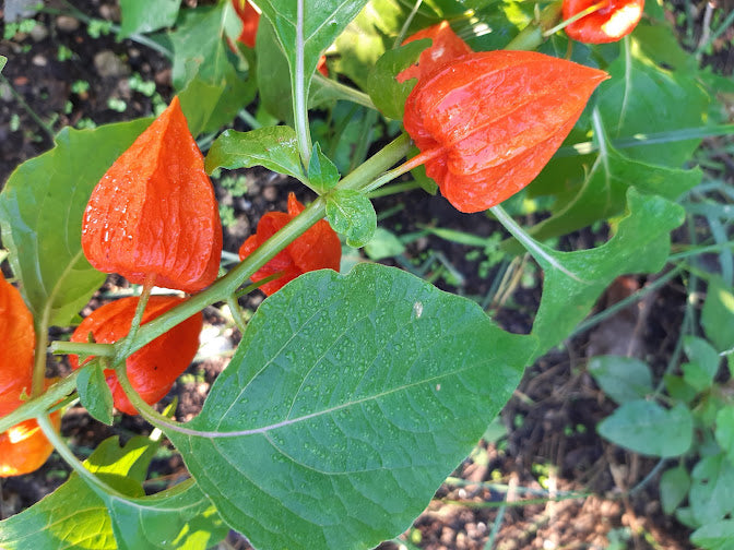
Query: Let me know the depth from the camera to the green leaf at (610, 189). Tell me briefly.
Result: Somewhere near 317 mm.
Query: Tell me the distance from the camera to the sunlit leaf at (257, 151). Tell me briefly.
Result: Around 236 mm.
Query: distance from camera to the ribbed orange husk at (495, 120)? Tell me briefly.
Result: 232 mm from the camera.
